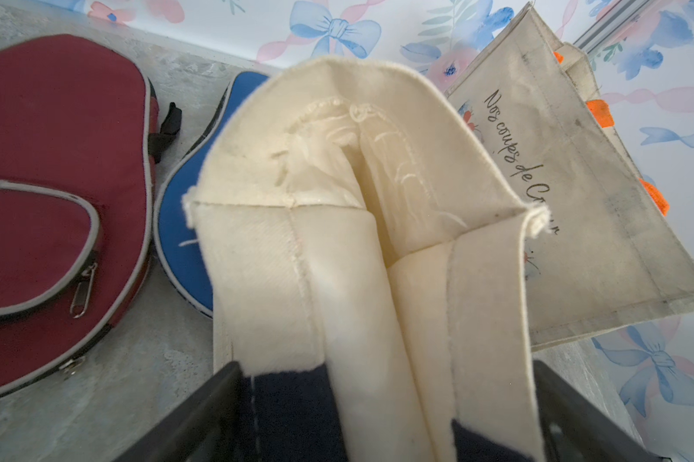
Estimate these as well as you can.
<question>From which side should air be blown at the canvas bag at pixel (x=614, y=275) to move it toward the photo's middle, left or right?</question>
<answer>right</answer>
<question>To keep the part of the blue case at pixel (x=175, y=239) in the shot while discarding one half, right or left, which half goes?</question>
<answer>right</answer>
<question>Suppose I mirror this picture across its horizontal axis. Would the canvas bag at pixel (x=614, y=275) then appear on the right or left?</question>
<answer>right</answer>
